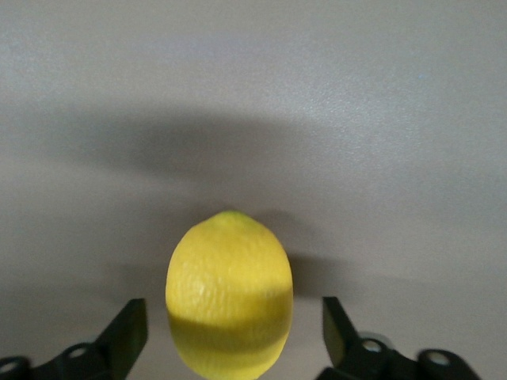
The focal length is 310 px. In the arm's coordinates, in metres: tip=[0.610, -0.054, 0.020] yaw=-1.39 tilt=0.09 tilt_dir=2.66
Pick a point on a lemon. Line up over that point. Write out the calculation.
Lemon: at (230, 297)
Where the gripper would land: (235, 302)
Offset right in the image ≈ 0.003 m
Offset up in the image ≈ 0.025 m
Image right, in the arm's axes = (cos(yaw), sin(yaw)) = (cos(-1.39), sin(-1.39)) = (0.180, -0.984)
Image up, in the arm's axes = (-sin(yaw), cos(yaw)) = (0.984, 0.180)
Move = offset right × image right + offset up × image up = 0.003 × (0.180, -0.984) + 0.025 × (0.984, 0.180) = (0.025, 0.002) m
New position = tip + move = (0.610, -0.054) + (0.025, 0.002) = (0.635, -0.052) m
Distance to move = √(0.025² + 0.002²) = 0.025 m
Already lined up (within 0.02 m)? 0.025 ≥ 0.02, so no
